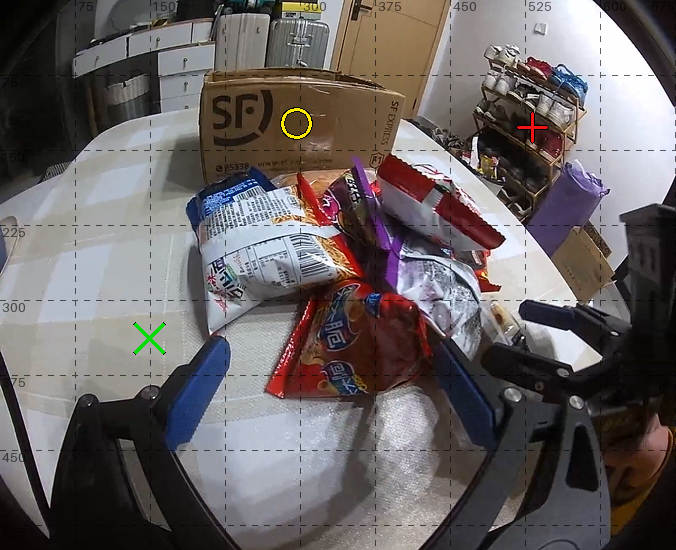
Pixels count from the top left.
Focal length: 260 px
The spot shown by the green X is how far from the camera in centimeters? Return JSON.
{"value_cm": 14.7}
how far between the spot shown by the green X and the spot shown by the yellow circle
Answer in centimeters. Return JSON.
{"value_cm": 24.3}
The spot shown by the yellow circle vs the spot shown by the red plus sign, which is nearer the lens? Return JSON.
{"value": "spot shown by the yellow circle"}
